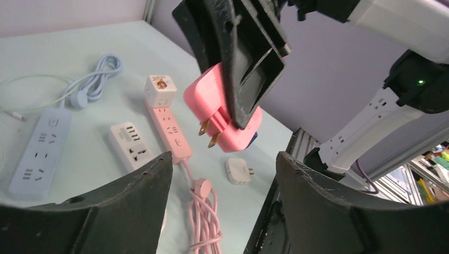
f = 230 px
Report x, y, z in mm for the small white cube adapter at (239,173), relative to the camera, with axes x right, y down, z forward.
=> (31, 110, 547)
In the camera frame (x right, y down, z forward), what are the coordinates of the plug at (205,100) if the origin is placed at the point where the gripper's fingertips meet? Use mm.
=> (-13, -38, 13)
